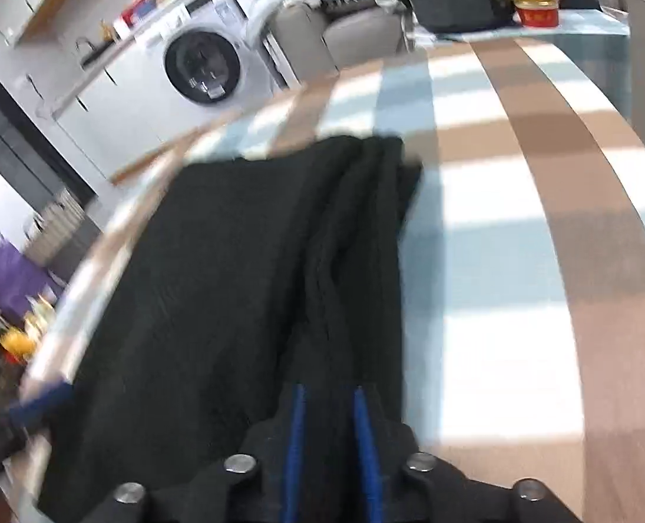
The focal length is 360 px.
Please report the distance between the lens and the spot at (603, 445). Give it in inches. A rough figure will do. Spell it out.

four inches

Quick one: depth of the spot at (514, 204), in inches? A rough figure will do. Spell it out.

eight inches

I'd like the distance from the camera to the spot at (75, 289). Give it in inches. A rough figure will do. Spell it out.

eighteen inches

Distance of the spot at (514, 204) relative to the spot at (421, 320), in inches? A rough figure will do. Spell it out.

four inches

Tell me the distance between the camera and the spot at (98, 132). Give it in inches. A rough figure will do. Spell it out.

one hundred six inches

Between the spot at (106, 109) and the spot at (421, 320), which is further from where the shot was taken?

the spot at (106, 109)

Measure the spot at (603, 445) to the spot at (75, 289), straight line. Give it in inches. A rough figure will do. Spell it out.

twenty-five inches

